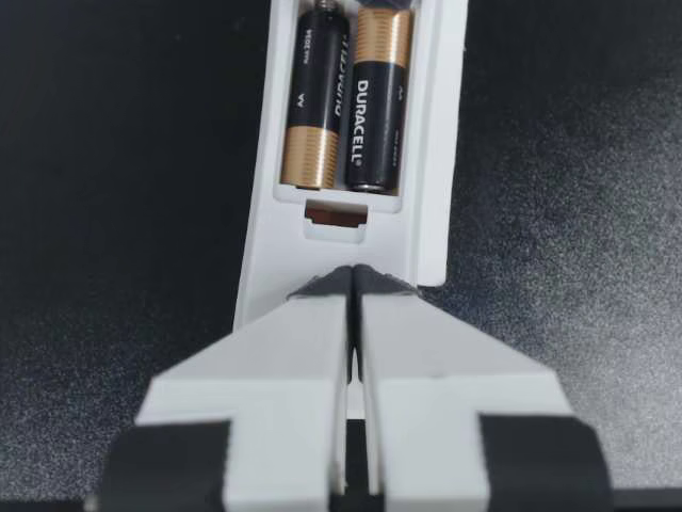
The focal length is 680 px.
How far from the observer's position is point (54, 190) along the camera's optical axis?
0.653 ft

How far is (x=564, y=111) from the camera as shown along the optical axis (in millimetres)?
205

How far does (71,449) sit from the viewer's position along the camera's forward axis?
0.192 meters

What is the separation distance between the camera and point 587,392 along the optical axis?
19.8 cm

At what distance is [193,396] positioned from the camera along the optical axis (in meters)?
0.065

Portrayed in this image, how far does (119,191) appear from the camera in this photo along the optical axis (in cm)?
19.9

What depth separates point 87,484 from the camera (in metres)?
0.190

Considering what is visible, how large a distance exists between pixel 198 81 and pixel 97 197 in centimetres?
4.5

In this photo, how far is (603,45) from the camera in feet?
0.678

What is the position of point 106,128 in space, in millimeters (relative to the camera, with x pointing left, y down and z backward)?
(76, -37, -201)

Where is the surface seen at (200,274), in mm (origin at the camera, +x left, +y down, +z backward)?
(47, 7, -198)

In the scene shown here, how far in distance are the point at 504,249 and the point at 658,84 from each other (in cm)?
7.0

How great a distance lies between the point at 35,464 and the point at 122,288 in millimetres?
54

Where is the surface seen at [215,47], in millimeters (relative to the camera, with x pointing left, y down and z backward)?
(44, -62, -204)

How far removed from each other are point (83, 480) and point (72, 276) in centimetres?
5.8

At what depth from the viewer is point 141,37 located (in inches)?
8.01

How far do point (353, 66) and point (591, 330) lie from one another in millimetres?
102

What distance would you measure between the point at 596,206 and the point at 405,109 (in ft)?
0.224
